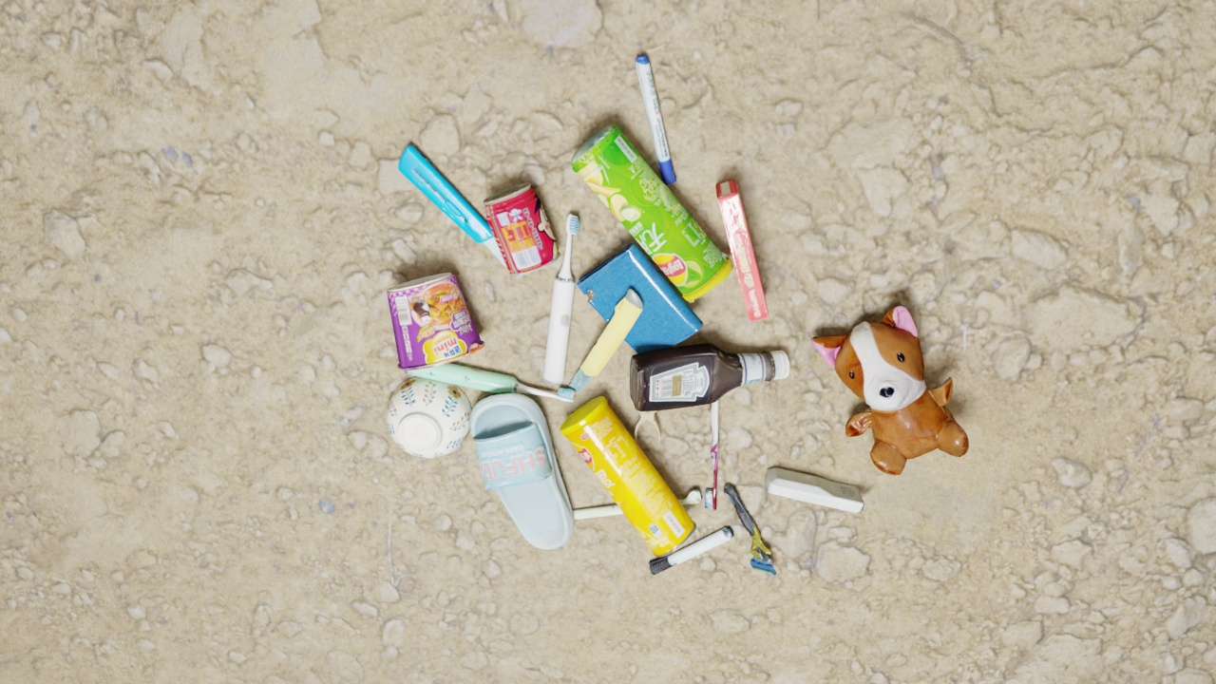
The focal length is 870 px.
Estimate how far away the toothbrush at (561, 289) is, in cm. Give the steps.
Edges: (571, 212), (552, 386)
Real size across the view ≈ 21.7 cm
Size in pixels = √((571 - 552)² + (386 - 212)²) = 175 px
Distance from the camera = focal length × real size / size in pixels = 870 × 21.7 / 175 = 107.9 cm
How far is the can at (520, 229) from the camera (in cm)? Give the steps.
Edges: (505, 191), (538, 268)
Real size across the view ≈ 9.9 cm
Size in pixels = √((538 - 505)² + (268 - 191)²) = 84 px
Distance from the camera = focal length × real size / size in pixels = 870 × 9.9 / 84 = 102.5 cm
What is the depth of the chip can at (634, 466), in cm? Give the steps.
Edges: (578, 408), (681, 545)
Real size across the view ≈ 22.1 cm
Size in pixels = √((681 - 578)² + (545 - 408)²) = 171 px
Distance from the camera = focal length × real size / size in pixels = 870 × 22.1 / 171 = 112.4 cm
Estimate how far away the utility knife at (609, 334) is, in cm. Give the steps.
Edges: (637, 292), (577, 393)
Real size across the view ≈ 14.4 cm
Size in pixels = √((637 - 577)² + (393 - 292)²) = 117 px
Distance from the camera = focal length × real size / size in pixels = 870 × 14.4 / 117 = 107.1 cm
